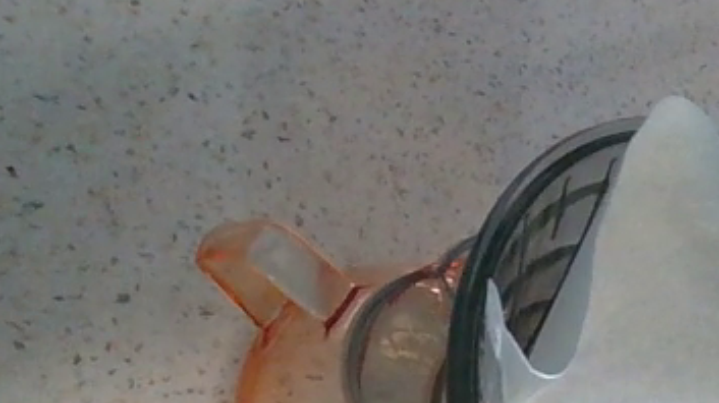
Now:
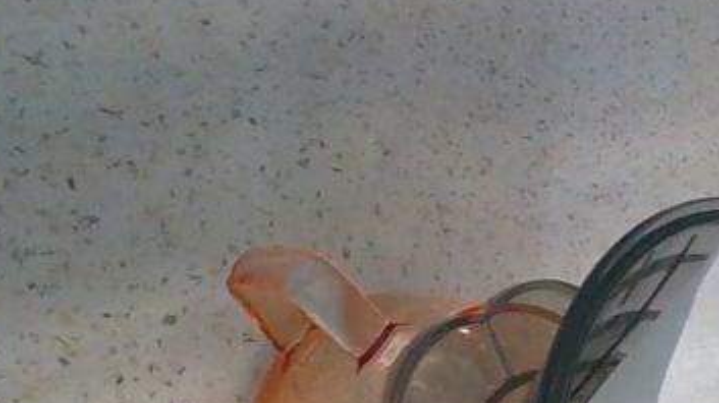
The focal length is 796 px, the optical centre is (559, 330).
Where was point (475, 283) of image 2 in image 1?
[436, 243]
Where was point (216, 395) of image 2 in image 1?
[177, 369]
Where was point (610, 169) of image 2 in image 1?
[569, 119]
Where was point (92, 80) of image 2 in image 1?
[24, 68]
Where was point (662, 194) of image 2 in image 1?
hidden
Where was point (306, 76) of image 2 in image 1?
[243, 48]
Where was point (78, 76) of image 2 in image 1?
[9, 65]
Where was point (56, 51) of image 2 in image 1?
out of view
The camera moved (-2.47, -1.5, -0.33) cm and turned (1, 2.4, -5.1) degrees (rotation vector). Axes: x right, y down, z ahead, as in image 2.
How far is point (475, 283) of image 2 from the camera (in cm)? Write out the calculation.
Same point in image 1: (436, 243)
Lens distortion: small
Without the rotation = (436, 243) rotated by (-1, -2.4, 5.1) degrees = (410, 244)
Parallax in x = 410 − 475 = -65 px
Pixels from centre = 410 − 559 = -149 px
Depth = (focal length × move right − pixels from centre × move ahead) / parallax = (796 × (-2.47) − (-149) × (-0.33)) / (-65) = (-1966.12 − 49.17) / (-65) = -2015.29 / (-65) = 31.0 cm
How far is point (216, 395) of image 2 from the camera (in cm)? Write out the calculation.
Same point in image 1: (177, 369)
Lens distortion: small
Without the rotation = (177, 369) rotated by (-1, -2.4, 5.1) degrees = (132, 348)
Parallax in x = 132 − 216 = -84 px
Pixels from centre = 132 − 559 = -427 px
Depth = (focal length × move right − pixels from centre × move ahead) / parallax = (796 × (-2.47) − (-427) × (-0.33)) / (-84) = (-1966.12 − 140.91) / (-84) = -2107.03 / (-84) = 25.1 cm
